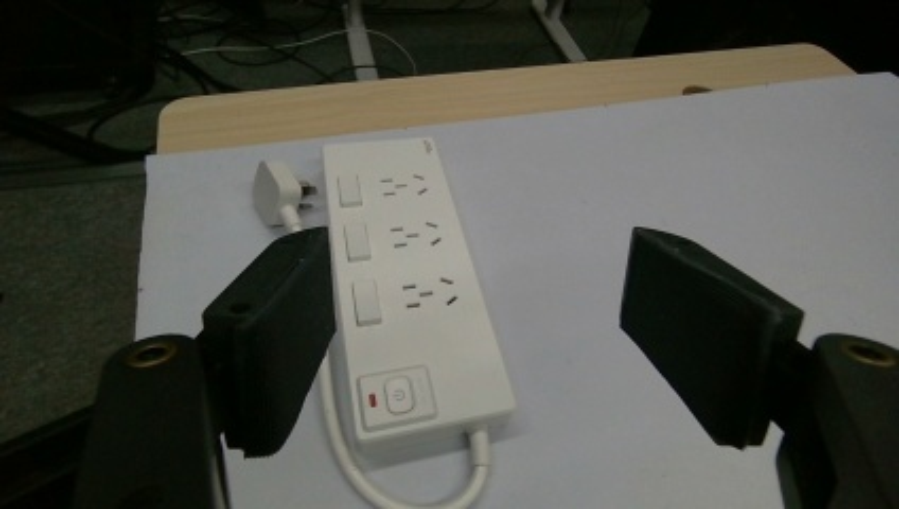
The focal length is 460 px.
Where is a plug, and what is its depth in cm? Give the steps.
Location: (278, 191)
Endpoints: (269, 223), (290, 169)
Apparent size = √((290 − 269)² + (223 − 169)²) = 58 px
Actual size ≈ 3.8 cm
Distance from the camera = focal length × actual size ÷ apparent size = 460 × 3.8 ÷ 58 = 30.1 cm
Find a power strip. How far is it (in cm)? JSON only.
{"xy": [422, 387], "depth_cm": 23.9}
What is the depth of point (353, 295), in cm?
26.8
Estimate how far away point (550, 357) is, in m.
0.283
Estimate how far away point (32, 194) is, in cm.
106.4
